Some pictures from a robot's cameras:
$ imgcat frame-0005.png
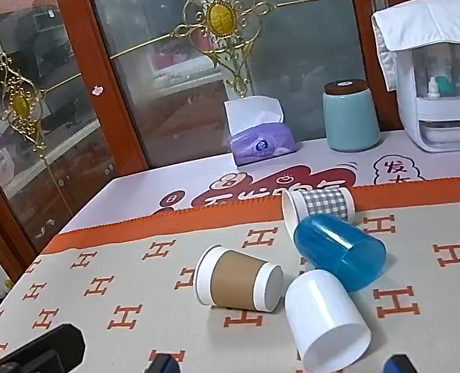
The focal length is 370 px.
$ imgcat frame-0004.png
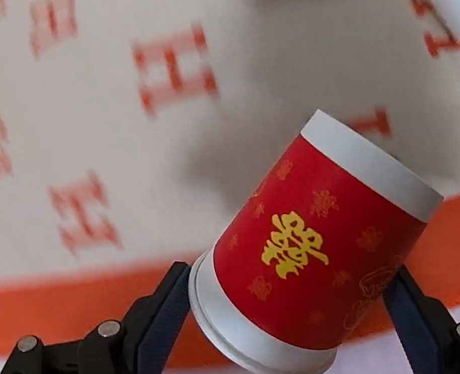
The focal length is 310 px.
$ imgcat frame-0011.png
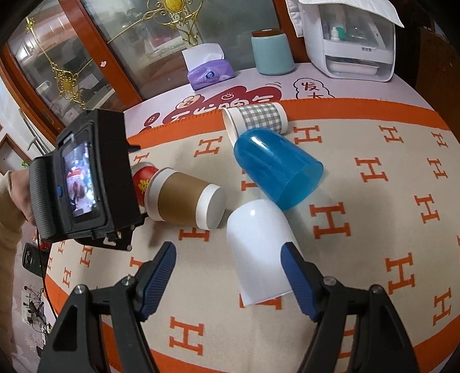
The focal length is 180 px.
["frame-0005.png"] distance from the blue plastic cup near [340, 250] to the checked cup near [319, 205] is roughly 10.6 cm
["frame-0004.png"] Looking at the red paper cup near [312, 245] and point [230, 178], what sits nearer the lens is the red paper cup near [312, 245].
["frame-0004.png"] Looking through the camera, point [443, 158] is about 15.1 cm away.
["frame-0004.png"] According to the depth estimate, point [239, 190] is 17.2 cm from the camera.
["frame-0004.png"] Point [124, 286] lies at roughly 19.2 cm from the camera.
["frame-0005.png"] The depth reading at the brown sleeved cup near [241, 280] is 38.1 cm.
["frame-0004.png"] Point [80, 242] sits 19.4 cm from the camera.
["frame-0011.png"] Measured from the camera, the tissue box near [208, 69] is 45.4 cm away.
